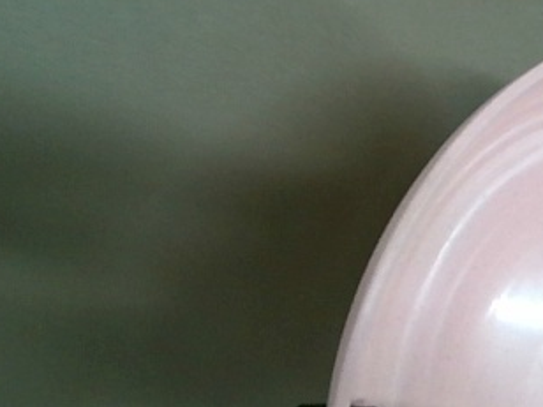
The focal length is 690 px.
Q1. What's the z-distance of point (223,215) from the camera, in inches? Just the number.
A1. 10.1

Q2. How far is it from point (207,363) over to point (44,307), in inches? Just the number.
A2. 2.4

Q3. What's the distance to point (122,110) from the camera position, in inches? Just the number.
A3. 9.3

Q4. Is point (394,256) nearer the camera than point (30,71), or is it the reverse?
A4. point (394,256)

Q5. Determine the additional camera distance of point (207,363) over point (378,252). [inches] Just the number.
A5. 4.5

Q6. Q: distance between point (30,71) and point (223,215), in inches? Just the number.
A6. 3.1

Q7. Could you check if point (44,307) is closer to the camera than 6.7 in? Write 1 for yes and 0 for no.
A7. 0

